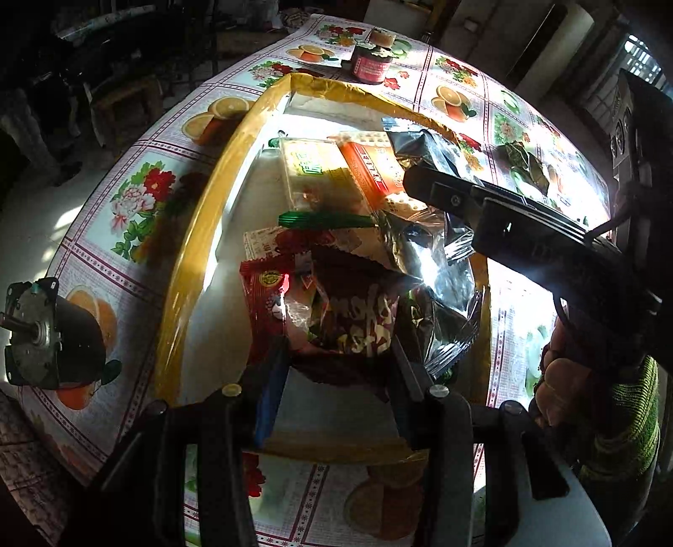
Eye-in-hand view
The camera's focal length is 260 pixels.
(1) How far from the spot at pixel x=140, y=196 is the dark red snack packet at x=358, y=312? In centimeters, please.
Solution: The distance of the dark red snack packet at x=358, y=312 from the spot at pixel x=140, y=196 is about 19.1 cm.
(2) Point to a red-labelled jar, then give the depth in centimeters.
Solution: x=372, y=59, 25.5 cm
(3) From this vantage point, how far off is the spot at pixel x=191, y=144? In centimeters, please.
Solution: The photo places the spot at pixel x=191, y=144 at a depth of 18.6 cm.
(4) Can you tell how far the spot at pixel x=181, y=425 is from the camera? In centimeters, please.
Solution: The estimated depth of the spot at pixel x=181, y=425 from the camera is 6.2 cm.
